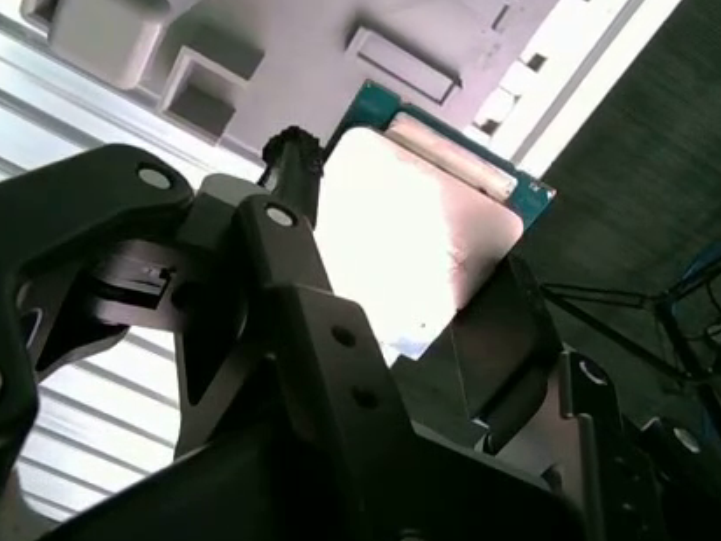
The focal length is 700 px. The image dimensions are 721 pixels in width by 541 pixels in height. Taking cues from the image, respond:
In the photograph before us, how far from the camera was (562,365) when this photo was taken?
122mm

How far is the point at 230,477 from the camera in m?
0.074

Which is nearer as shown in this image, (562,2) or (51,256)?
(51,256)

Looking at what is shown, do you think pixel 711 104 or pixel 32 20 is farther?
pixel 711 104

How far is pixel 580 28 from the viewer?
336 mm

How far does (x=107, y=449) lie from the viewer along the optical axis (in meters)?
0.511

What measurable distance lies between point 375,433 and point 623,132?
127.4cm

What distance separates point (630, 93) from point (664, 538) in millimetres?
1233

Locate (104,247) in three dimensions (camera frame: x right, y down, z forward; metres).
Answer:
(-0.036, -0.003, 0.096)

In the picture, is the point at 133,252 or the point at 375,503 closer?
the point at 375,503

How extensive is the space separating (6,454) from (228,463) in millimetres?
23

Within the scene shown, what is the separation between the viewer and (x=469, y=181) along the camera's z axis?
0.463ft

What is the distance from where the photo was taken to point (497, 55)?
1.107 feet

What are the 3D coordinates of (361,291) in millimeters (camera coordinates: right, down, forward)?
(0, 5, 153)

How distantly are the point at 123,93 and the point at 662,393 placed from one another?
1480 mm

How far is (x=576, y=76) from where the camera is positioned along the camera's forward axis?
0.349 meters

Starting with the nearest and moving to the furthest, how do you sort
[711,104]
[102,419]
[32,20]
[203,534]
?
[203,534]
[32,20]
[102,419]
[711,104]

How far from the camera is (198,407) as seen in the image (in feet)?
0.341

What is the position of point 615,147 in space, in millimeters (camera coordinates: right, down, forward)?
(458, -220, 1247)

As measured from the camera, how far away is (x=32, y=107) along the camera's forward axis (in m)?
0.372

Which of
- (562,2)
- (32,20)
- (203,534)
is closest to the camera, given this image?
(203,534)

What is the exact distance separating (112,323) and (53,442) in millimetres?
462

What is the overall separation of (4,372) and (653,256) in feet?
4.716
